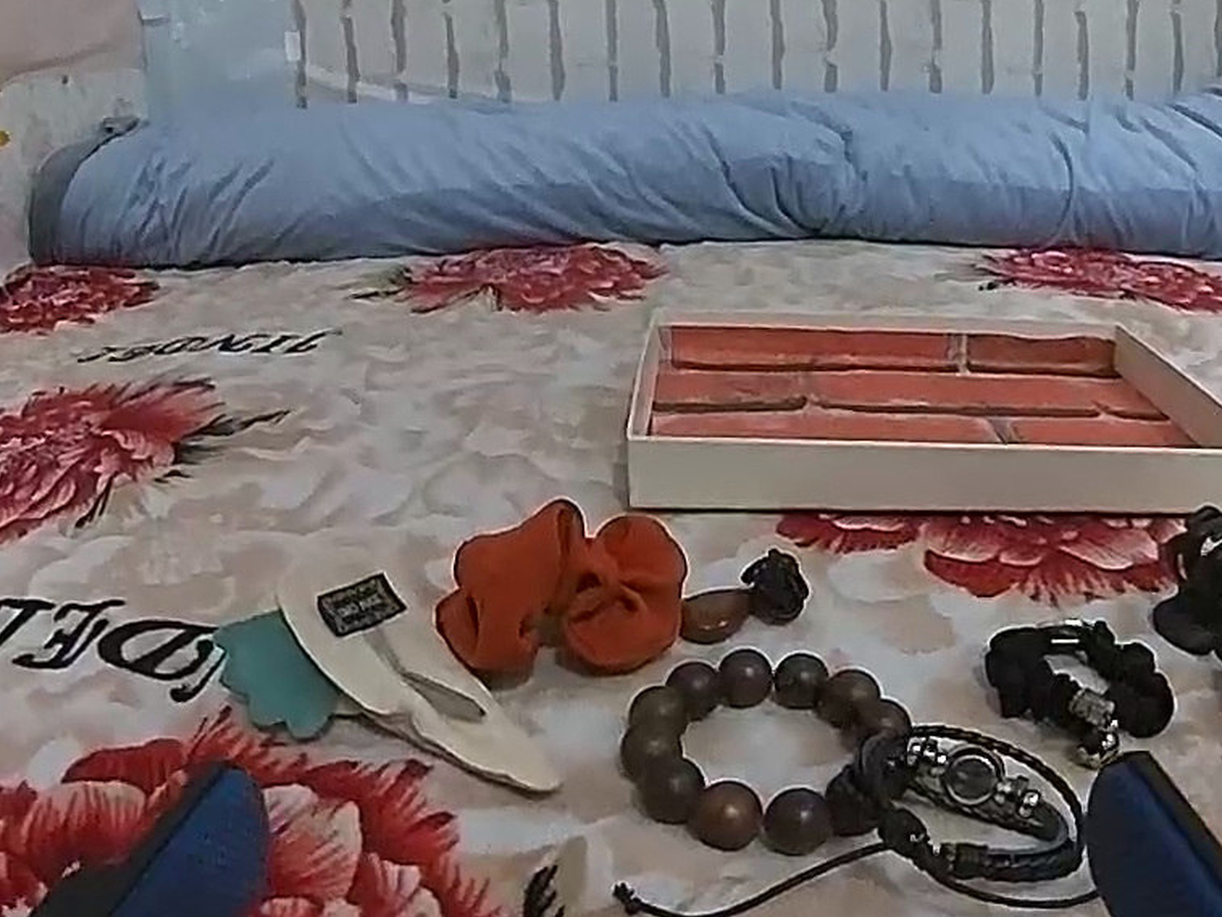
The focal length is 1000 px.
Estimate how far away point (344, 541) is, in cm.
44.4
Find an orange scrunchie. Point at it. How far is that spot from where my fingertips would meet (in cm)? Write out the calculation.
Where the fingertips would meet: at (670, 747), depth ≈ 13.1 cm
Orange scrunchie: at (604, 591), depth ≈ 34.4 cm
Ahead = object depth − fingertip depth = 34.4 − 13.1 = 21.3 cm
Right of the fingertips ≈ -2.3 cm
Down from the fingertips ≈ 0.1 cm
Distance = √(ahead² + right² + down²) = √(21.3² + (-2.3)² + 0.1²) = 21.4 cm
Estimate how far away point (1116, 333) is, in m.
0.657
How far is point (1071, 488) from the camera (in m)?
0.453
